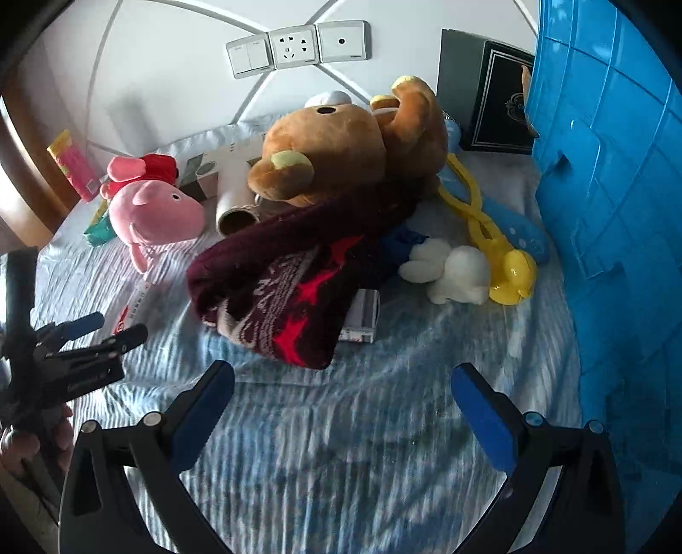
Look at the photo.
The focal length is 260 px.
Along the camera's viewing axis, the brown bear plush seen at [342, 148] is sixteen centimetres out.
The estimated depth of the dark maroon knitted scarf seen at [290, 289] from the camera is sixteen centimetres.
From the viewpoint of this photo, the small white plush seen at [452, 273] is seventeen centimetres away.
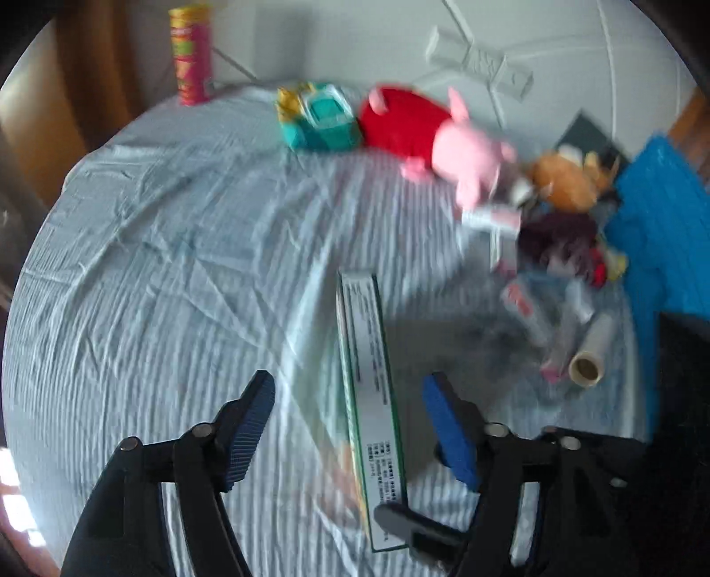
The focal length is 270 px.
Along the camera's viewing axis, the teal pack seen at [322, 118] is thirty centimetres out.
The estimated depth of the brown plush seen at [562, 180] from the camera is twenty-seven centimetres.
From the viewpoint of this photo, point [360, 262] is twenty-four centimetres away.
